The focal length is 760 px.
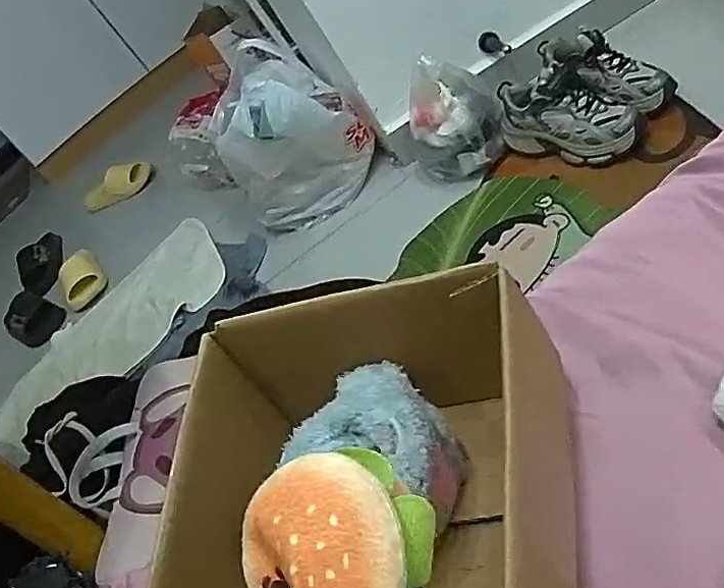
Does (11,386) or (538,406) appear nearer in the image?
(538,406)

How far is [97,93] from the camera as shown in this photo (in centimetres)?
217.4

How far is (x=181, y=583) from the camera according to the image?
0.977ft

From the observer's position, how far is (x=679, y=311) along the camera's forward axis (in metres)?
0.368

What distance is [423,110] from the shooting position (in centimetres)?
123.9

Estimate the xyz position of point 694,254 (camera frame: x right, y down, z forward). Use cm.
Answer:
(18.0, -2.6, 38.4)

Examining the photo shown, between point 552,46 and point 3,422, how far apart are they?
4.284 ft

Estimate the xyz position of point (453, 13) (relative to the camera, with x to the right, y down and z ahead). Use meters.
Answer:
(0.161, -0.505, 1.286)

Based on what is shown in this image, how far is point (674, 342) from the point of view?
35.8cm

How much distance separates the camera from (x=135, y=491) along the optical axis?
3.195ft

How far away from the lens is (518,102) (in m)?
1.198

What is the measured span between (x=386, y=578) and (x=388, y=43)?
49.25 inches

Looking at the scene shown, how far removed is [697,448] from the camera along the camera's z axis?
0.317 metres

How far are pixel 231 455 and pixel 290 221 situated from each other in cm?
105.5

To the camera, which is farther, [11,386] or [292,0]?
[11,386]

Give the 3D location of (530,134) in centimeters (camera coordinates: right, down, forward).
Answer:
(26.9, -26.3, 118.9)

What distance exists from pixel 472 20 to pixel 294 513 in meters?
1.308

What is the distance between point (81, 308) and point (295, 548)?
1.600 m

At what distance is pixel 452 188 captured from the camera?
1274mm

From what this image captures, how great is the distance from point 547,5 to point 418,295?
118.7cm

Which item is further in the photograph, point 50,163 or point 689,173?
point 50,163

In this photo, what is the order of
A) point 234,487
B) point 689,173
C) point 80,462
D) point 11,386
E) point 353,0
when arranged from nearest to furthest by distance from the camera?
point 234,487, point 689,173, point 80,462, point 353,0, point 11,386

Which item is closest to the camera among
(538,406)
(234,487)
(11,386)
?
(538,406)
